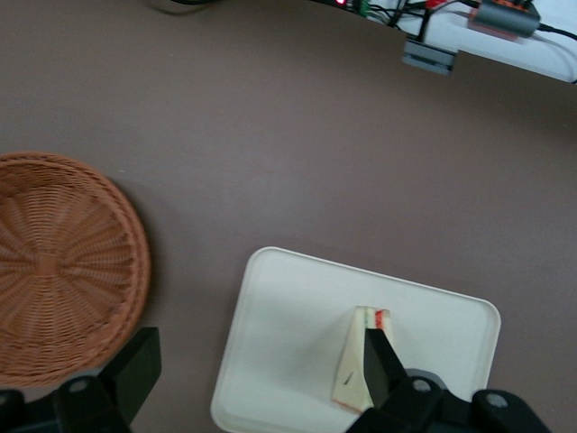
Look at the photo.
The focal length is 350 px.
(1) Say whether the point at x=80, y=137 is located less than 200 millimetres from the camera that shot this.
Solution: nope
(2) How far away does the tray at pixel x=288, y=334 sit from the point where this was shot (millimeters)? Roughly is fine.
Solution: 498
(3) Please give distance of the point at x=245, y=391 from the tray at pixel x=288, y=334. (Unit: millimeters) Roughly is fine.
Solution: 101
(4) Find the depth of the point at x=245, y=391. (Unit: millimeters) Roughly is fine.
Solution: 493
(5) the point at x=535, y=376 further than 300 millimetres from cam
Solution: yep
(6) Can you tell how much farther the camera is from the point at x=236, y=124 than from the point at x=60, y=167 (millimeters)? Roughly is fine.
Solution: 68
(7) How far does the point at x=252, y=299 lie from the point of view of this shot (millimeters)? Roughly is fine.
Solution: 496
